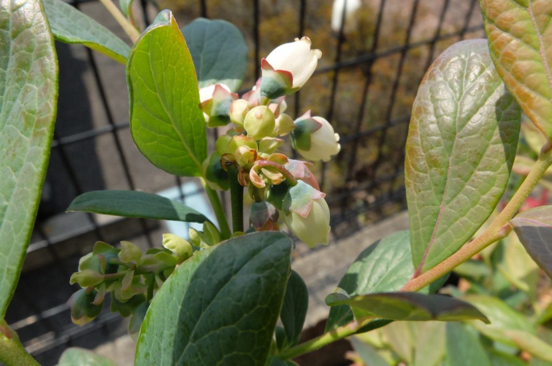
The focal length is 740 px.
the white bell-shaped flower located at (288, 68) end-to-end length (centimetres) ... 1.4
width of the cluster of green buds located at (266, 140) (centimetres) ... 2.7
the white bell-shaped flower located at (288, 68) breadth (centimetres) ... 0.9
